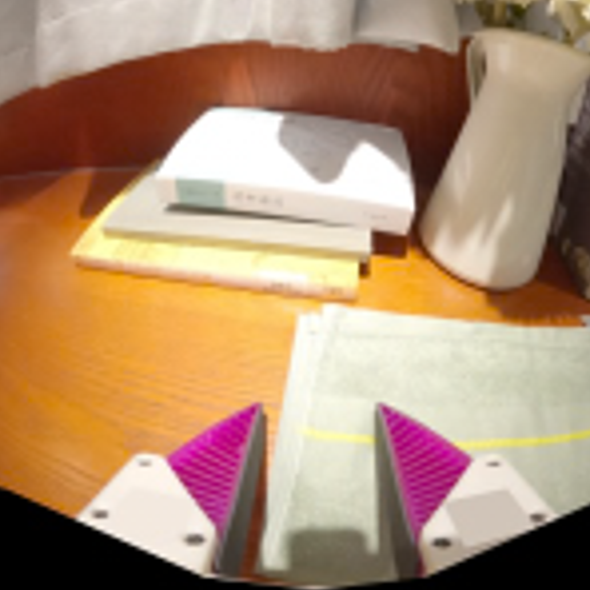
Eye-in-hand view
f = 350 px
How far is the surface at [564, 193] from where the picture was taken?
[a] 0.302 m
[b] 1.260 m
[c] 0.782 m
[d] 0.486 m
a
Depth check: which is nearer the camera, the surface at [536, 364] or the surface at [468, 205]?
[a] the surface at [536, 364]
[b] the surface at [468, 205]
a
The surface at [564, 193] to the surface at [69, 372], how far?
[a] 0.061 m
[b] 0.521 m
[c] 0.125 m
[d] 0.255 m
b
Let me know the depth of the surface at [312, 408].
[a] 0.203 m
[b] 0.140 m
a
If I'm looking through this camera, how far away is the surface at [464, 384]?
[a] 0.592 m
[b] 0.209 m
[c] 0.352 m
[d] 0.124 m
b
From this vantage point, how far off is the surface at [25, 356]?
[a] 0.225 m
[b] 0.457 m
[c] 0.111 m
a
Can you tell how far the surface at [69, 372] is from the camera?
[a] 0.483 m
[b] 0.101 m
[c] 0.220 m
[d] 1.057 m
c
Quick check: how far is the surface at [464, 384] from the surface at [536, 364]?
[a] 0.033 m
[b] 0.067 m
b
